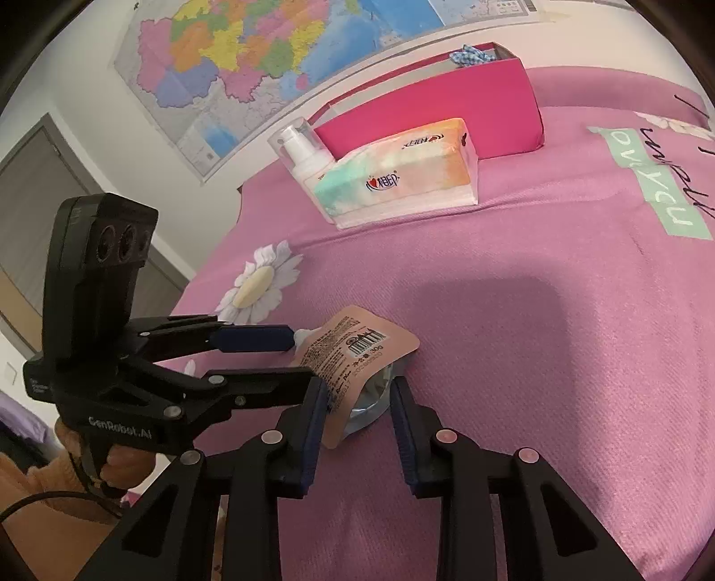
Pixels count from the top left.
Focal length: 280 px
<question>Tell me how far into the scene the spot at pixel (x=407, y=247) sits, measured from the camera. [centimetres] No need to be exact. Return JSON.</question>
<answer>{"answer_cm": 19}</answer>
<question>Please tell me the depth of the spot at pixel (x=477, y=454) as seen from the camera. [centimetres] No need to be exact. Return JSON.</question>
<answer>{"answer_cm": 7}</answer>
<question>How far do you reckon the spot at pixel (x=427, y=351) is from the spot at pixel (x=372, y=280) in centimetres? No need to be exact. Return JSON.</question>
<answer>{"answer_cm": 7}</answer>
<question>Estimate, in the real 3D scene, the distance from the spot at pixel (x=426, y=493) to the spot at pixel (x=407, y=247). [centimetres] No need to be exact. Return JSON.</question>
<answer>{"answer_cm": 16}</answer>
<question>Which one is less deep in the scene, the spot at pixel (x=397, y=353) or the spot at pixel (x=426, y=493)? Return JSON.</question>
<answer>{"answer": "spot at pixel (x=426, y=493)"}</answer>
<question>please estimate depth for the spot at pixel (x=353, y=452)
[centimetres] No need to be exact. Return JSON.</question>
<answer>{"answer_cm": 12}</answer>
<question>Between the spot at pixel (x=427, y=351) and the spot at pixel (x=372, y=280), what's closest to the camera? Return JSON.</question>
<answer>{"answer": "spot at pixel (x=427, y=351)"}</answer>
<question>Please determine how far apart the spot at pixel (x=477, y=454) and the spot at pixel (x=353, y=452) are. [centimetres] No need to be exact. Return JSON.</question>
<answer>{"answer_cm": 7}</answer>
